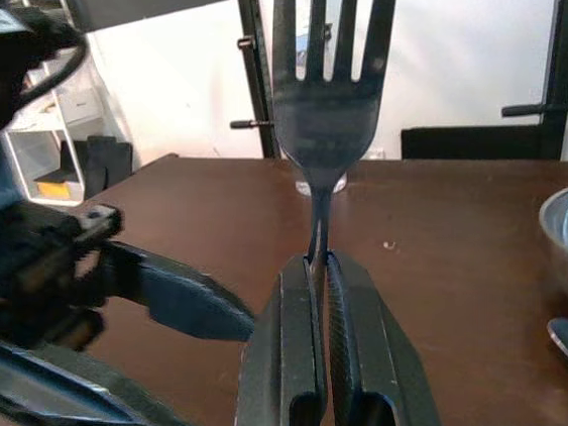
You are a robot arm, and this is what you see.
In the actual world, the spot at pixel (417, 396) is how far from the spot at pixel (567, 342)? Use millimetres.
250 millimetres
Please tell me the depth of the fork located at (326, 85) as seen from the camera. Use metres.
0.111 metres
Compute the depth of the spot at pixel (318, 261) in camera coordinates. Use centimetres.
11.3 centimetres
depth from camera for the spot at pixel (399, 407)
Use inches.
2.5 inches
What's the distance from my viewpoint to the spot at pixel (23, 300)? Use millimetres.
132 millimetres
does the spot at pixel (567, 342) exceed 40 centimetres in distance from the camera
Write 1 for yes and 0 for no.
0
